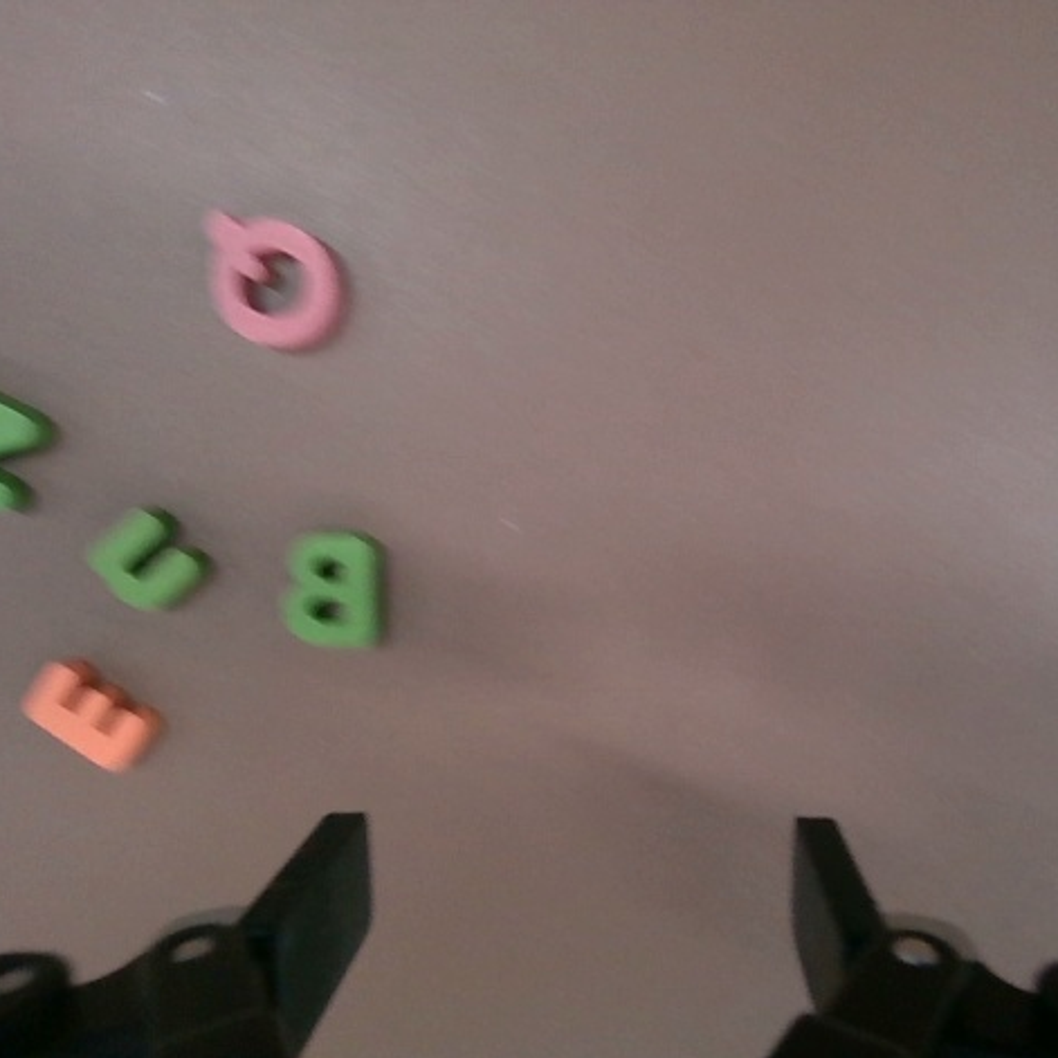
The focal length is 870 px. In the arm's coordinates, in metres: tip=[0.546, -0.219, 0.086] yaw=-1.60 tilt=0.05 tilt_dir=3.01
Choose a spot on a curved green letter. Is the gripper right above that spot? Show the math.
Curved green letter: at (151, 560)
Spot straight below the gripper: (600, 717)
Offset right in the picture: about -0.128 m
Offset up in the picture: about 0.049 m
Picture right, in the arm's axes = (cos(yaw), sin(yaw)) = (cos(-1.60), sin(-1.60)) = (-0.029, -1.000)
Picture up, in the arm's axes = (-sin(yaw), cos(yaw)) = (1.000, -0.029)
Move = offset right * picture right + offset up * picture up = -0.128 * (-0.029, -1.000) + 0.049 * (1.000, -0.029) = (0.053, 0.127) m
Target = tip + move = (0.546, -0.219) + (0.053, 0.127) = (0.599, -0.092) m
Length of the move = sqrt(0.053^2 + 0.127^2) = 0.138 m
Lined up (within 0.02 m)? 0.138 >= 0.02, so no
